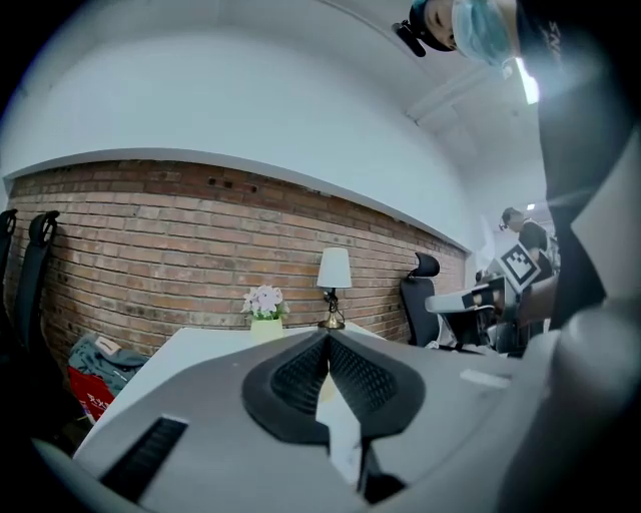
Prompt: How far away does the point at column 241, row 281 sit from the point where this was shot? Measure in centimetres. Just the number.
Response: 59.0

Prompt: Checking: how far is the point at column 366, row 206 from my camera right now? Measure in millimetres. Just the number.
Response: 947

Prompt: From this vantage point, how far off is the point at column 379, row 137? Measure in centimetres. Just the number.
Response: 88.8

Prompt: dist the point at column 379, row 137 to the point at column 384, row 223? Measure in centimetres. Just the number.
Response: 63.6

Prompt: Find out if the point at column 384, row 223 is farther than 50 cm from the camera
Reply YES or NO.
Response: YES

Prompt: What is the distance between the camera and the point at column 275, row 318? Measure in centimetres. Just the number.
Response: 55.3

